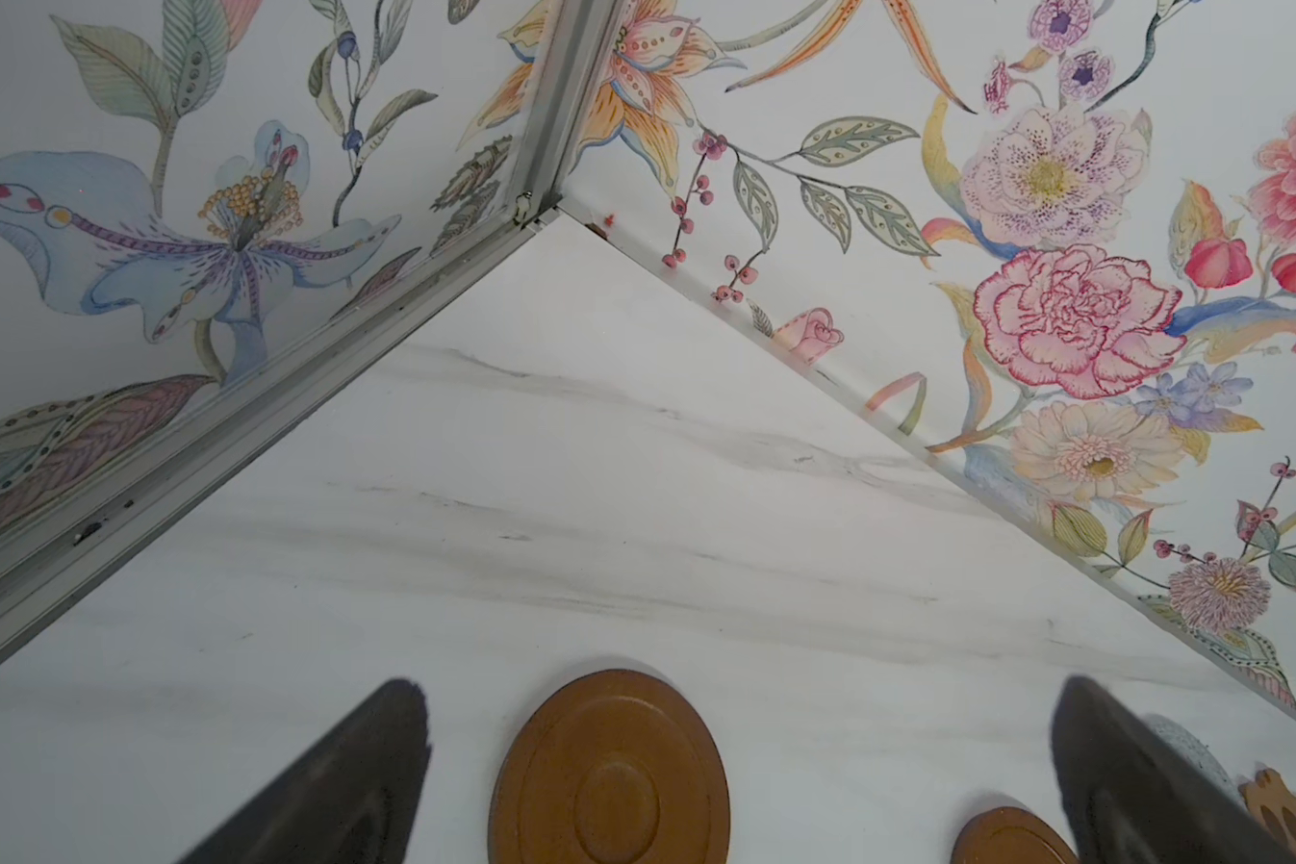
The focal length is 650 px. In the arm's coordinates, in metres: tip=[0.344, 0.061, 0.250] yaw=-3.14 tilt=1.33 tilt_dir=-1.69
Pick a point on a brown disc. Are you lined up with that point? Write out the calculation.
Brown disc: pixel (611, 804)
Going straight down, the gripper lands: below the picture
Error right in the picture ≈ 0.057 m
Error up in the picture ≈ 0.053 m
Picture right, in the arm's axes = (cos(yaw), sin(yaw)) = (cos(-3.14), sin(-3.14)) = (-1.000, -0.002)
Picture up, in the arm's axes = (-sin(yaw), cos(yaw)) = (0.002, -1.000)
Move = error right × picture right + error up × picture up = 0.057 × (-1.000, -0.002) + 0.053 × (0.002, -1.000) = (-0.057, -0.053) m
Goal = tip + move = (0.344, 0.061) + (-0.057, -0.053) = (0.287, 0.008) m
Distance to move = √((-0.057)² + (-0.053)²) = 0.078 m
Lined up (within 0.02 m)? 0.078 ≥ 0.02, so no
